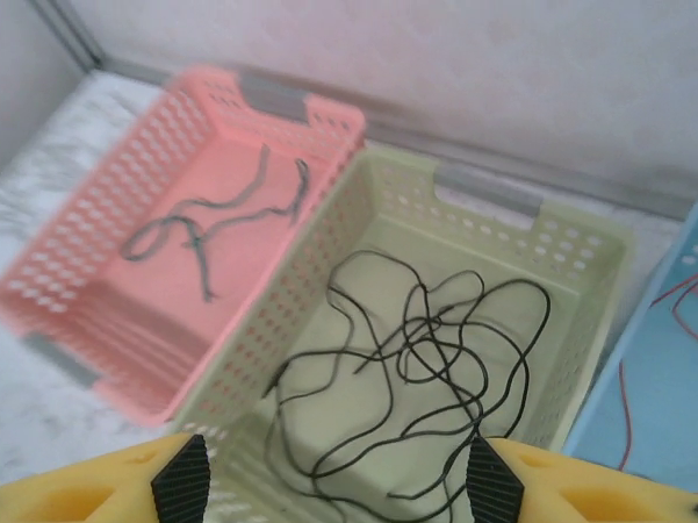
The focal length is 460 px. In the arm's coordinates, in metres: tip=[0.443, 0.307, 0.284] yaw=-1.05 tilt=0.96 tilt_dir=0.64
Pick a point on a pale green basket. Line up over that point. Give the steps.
Pale green basket: pixel (383, 206)
Going straight down, the gripper lands at: (399, 509)
Error right in the image: about 0.002 m
Error up in the image: about 0.244 m
Image right, in the arm's axes = (cos(yaw), sin(yaw)) = (cos(-1.05), sin(-1.05)) = (0.498, -0.867)
Image up, in the arm's axes = (-sin(yaw), cos(yaw)) = (0.867, 0.498)
Move = error right * image right + error up * image up = 0.002 * (0.498, -0.867) + 0.244 * (0.867, 0.498) = (0.213, 0.120) m
New position = tip + move = (0.443, 0.307) + (0.213, 0.120) = (0.656, 0.427) m
Distance to move = sqrt(0.213^2 + 0.120^2) = 0.244 m
Already lined up (within 0.02 m)? 0.244 >= 0.02, so no
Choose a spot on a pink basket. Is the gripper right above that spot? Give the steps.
Pink basket: pixel (135, 320)
Going straight down, the gripper lands at: (399, 509)
Error right in the image: about -0.237 m
Error up in the image: about 0.160 m
Image right, in the arm's axes = (cos(yaw), sin(yaw)) = (cos(-1.05), sin(-1.05)) = (0.498, -0.867)
Image up, in the arm's axes = (-sin(yaw), cos(yaw)) = (0.867, 0.498)
Move = error right * image right + error up * image up = -0.237 * (0.498, -0.867) + 0.160 * (0.867, 0.498) = (0.021, 0.285) m
New position = tip + move = (0.443, 0.307) + (0.021, 0.285) = (0.464, 0.592) m
Distance to move = sqrt(0.021^2 + 0.285^2) = 0.286 m
Lined up (within 0.02 m)? 0.286 >= 0.02, so no
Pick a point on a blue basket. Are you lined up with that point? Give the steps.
Blue basket: pixel (664, 360)
Going straight down, the gripper lands at: (399, 509)
Error right in the image: about 0.199 m
Error up in the image: about 0.097 m
Image right, in the arm's axes = (cos(yaw), sin(yaw)) = (cos(-1.05), sin(-1.05)) = (0.498, -0.867)
Image up, in the arm's axes = (-sin(yaw), cos(yaw)) = (0.867, 0.498)
Move = error right * image right + error up * image up = 0.199 * (0.498, -0.867) + 0.097 * (0.867, 0.498) = (0.183, -0.124) m
New position = tip + move = (0.443, 0.307) + (0.183, -0.124) = (0.626, 0.183) m
Distance to move = sqrt(0.183^2 + (-0.124)^2) = 0.221 m
Lined up (within 0.02 m)? 0.221 >= 0.02, so no
